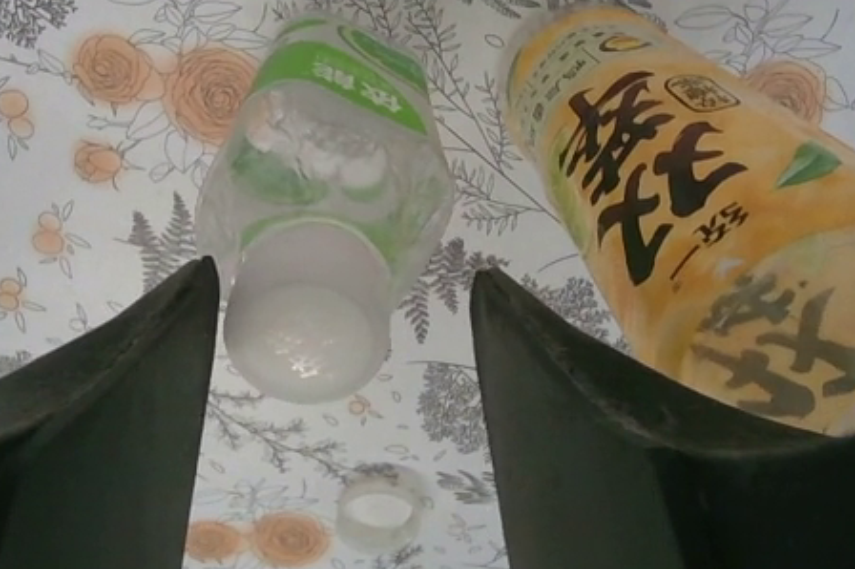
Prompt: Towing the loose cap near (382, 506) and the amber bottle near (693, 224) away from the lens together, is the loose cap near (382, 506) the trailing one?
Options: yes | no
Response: no

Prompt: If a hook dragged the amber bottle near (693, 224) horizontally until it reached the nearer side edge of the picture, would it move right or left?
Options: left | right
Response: right

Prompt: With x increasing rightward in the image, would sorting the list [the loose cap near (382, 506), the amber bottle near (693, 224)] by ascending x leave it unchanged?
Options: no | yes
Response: yes

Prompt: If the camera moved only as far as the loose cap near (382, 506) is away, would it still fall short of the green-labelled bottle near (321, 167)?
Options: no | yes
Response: no

